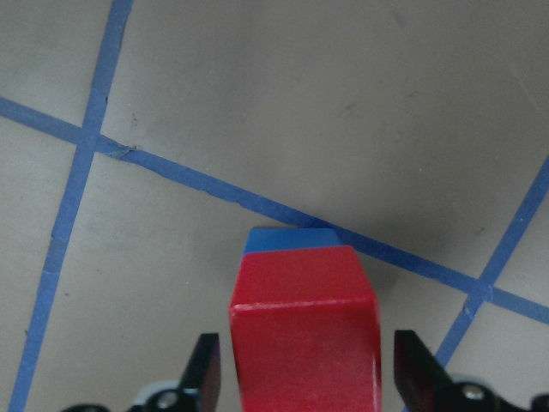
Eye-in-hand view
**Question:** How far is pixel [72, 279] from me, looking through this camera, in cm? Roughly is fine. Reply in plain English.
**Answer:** The distance from the camera to pixel [72, 279] is 23 cm.

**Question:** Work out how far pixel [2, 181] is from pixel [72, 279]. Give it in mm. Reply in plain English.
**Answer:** The real-world distance between pixel [2, 181] and pixel [72, 279] is approximately 67 mm.

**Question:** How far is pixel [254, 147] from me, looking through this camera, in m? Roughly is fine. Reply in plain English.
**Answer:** From where the picture was taken, pixel [254, 147] is about 0.21 m away.

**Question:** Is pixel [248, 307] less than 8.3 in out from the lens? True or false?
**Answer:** true

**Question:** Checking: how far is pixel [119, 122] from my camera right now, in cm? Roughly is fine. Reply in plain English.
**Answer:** The range from the camera to pixel [119, 122] is 21 cm.

